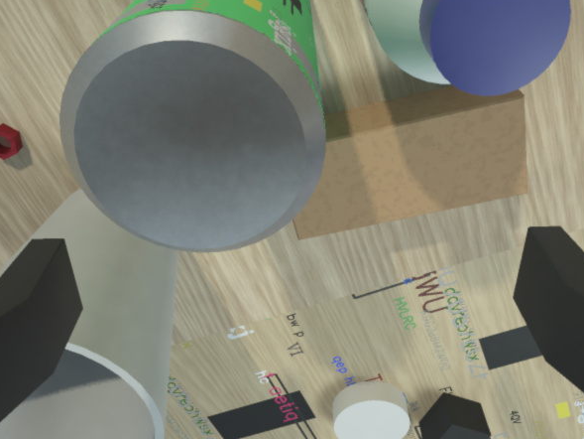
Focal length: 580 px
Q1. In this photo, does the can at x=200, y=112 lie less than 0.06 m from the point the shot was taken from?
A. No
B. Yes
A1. A

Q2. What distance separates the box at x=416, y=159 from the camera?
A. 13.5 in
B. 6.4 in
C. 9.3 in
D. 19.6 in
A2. C

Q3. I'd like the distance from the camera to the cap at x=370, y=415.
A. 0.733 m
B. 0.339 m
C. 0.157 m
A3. B

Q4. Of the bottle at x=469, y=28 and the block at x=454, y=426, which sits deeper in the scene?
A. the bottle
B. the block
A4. B

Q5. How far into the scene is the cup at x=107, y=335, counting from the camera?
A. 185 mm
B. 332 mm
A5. A

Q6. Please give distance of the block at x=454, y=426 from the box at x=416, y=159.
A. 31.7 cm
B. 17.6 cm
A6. B

